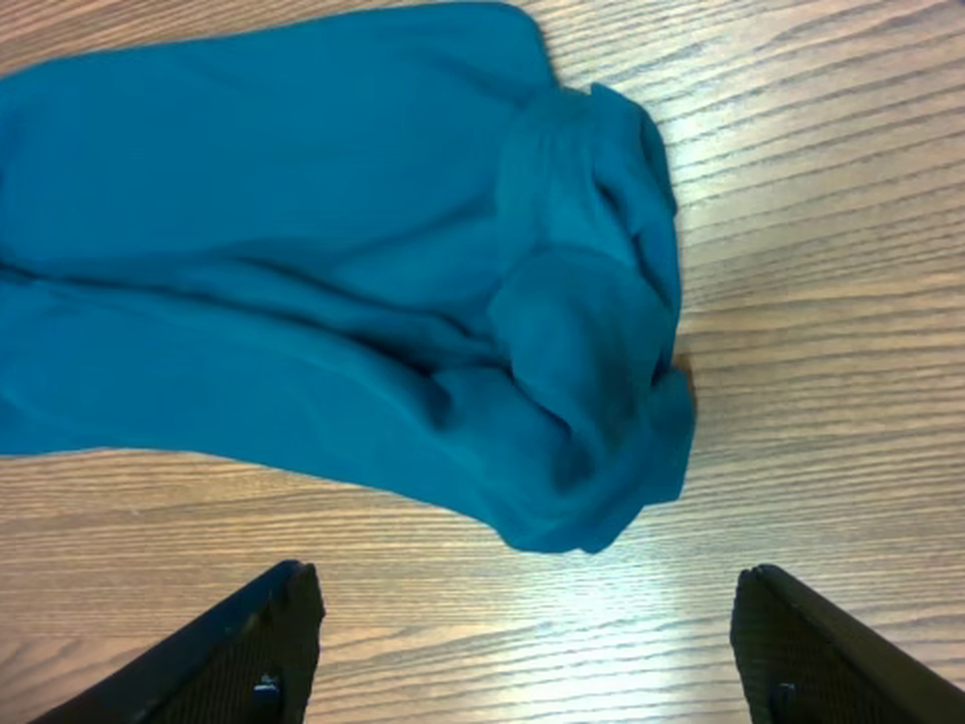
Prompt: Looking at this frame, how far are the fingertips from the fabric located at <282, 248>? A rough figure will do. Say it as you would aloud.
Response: Thirty centimetres

